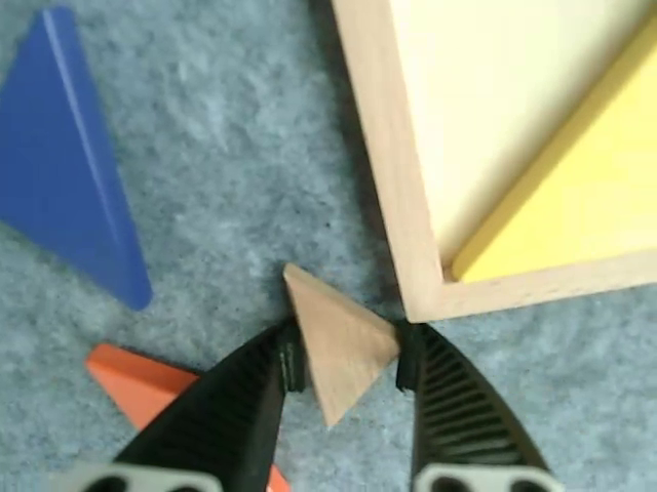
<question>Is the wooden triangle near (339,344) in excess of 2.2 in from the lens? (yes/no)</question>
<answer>Yes.</answer>
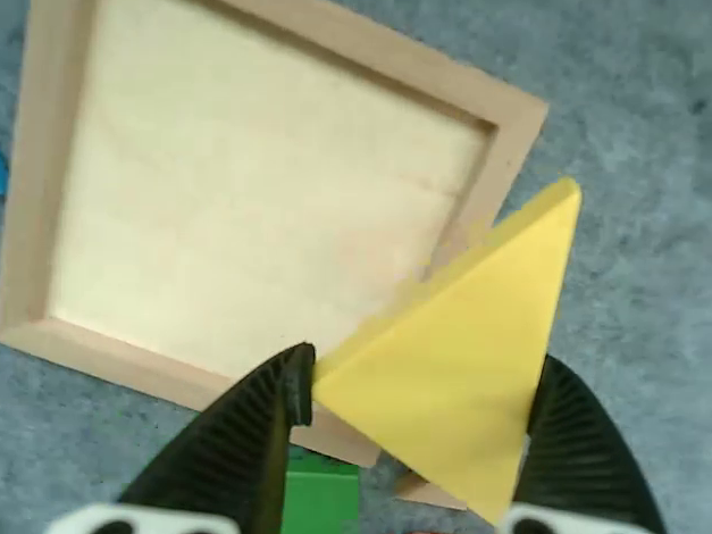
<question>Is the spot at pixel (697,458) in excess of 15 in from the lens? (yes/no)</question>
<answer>No.</answer>
